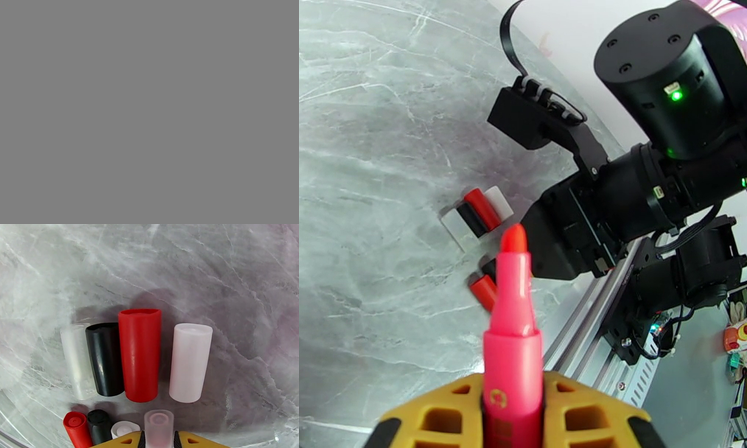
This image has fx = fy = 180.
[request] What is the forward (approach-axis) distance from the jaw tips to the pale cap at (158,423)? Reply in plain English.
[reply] 0.006 meters.
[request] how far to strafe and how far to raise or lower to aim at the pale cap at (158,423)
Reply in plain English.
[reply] 0.002 meters left and 0.006 meters up.
